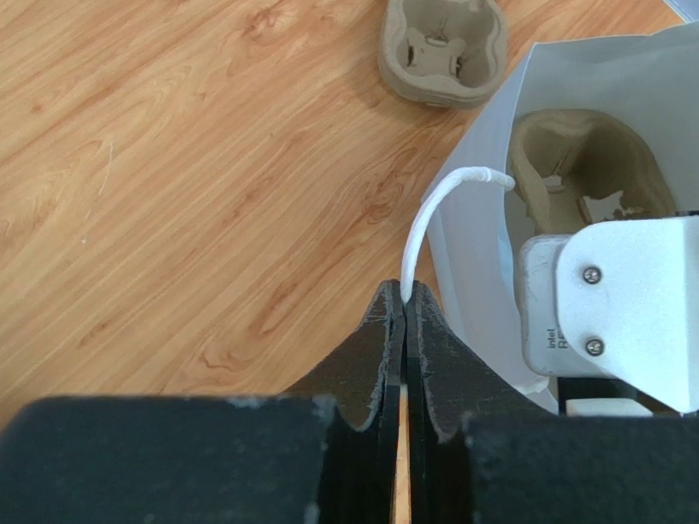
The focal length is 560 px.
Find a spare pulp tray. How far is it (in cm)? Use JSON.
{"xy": [445, 10], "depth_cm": 48.0}
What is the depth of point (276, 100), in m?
0.480
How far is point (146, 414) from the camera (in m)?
0.032
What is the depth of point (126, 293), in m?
0.416
